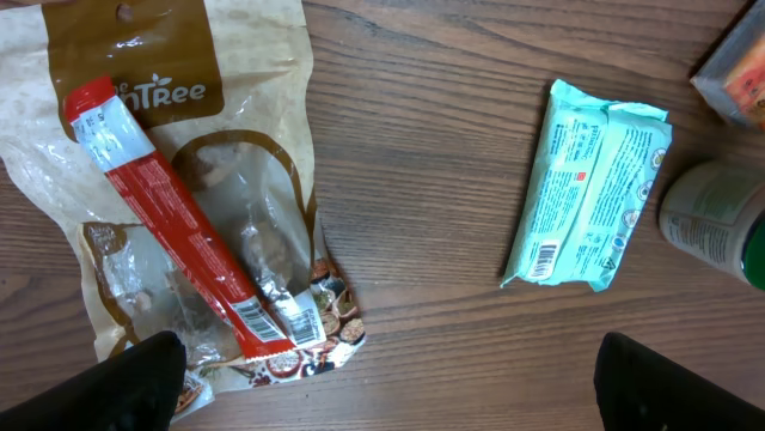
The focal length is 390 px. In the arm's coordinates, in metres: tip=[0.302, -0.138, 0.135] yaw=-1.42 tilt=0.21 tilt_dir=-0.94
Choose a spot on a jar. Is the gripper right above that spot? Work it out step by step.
Jar: at (713, 205)
Going straight down, the gripper lands at: (336, 188)
Error right in the picture ≈ 0.217 m
Error up in the picture ≈ -0.007 m
Picture right, in the arm's axes = (cos(yaw), sin(yaw)) = (cos(-1.42), sin(-1.42)) = (0.150, -0.989)
Picture up, in the arm's axes = (-sin(yaw), cos(yaw)) = (0.989, 0.150)
Move = error right · picture right + error up · picture up = 0.217 · (0.150, -0.989) + (-0.007) · (0.989, 0.150) = (0.026, -0.216) m
New position = tip + move = (0.302, -0.138) + (0.026, -0.216) = (0.328, -0.354) m
Distance to move = √(0.026² + (-0.216)²) = 0.218 m
Lined up (within 0.02 m)? 0.218 ≥ 0.02, so no
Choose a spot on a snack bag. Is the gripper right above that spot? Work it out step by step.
Snack bag: at (206, 60)
Going straight down, the gripper lands at: (336, 188)
Error right in the picture ≈ -0.058 m
Error up in the picture ≈ 0.070 m
Picture right, in the arm's axes = (cos(yaw), sin(yaw)) = (cos(-1.42), sin(-1.42)) = (0.150, -0.989)
Picture up, in the arm's axes = (-sin(yaw), cos(yaw)) = (0.989, 0.150)
Move = error right · picture right + error up · picture up = -0.058 · (0.150, -0.989) + 0.070 · (0.989, 0.150) = (0.061, 0.068) m
New position = tip + move = (0.302, -0.138) + (0.061, 0.068) = (0.363, -0.070) m
Distance to move = √(0.061² + 0.068²) = 0.091 m
Lined up (within 0.02 m)? 0.091 ≥ 0.02, so no
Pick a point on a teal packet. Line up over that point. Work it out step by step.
Teal packet: at (606, 138)
Going straight down, the gripper lands at: (336, 188)
Error right in the picture ≈ 0.151 m
Error up in the picture ≈ 0.032 m
Picture right, in the arm's axes = (cos(yaw), sin(yaw)) = (cos(-1.42), sin(-1.42)) = (0.150, -0.989)
Picture up, in the arm's axes = (-sin(yaw), cos(yaw)) = (0.989, 0.150)
Move = error right · picture right + error up · picture up = 0.151 · (0.150, -0.989) + 0.032 · (0.989, 0.150) = (0.054, -0.145) m
New position = tip + move = (0.302, -0.138) + (0.054, -0.145) = (0.356, -0.283) m
Distance to move = √(0.054² + (-0.145)²) = 0.155 m
Lined up to begin with (within 0.02 m)? 0.155 ≥ 0.02, so no
